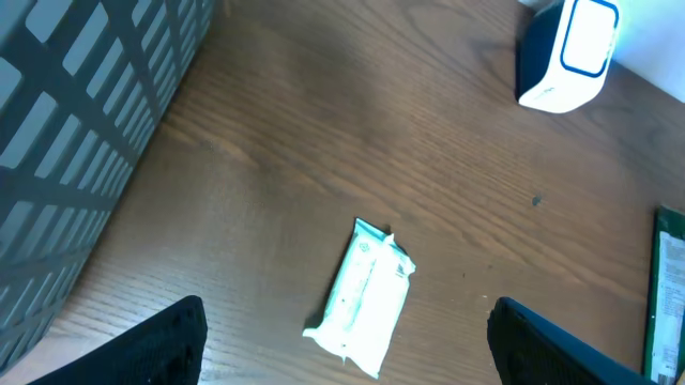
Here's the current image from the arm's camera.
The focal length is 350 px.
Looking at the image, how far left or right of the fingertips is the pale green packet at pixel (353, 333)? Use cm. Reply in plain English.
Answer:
Measured left/right from the fingertips, the pale green packet at pixel (353, 333) sits 0.9 centimeters right.
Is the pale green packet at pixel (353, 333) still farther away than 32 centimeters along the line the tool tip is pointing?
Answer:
no
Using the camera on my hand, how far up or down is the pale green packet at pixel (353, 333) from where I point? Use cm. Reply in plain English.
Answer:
For the arm to point straight at the pale green packet at pixel (353, 333), its up/down shift in the gripper's own frame is 18.8 centimeters down.
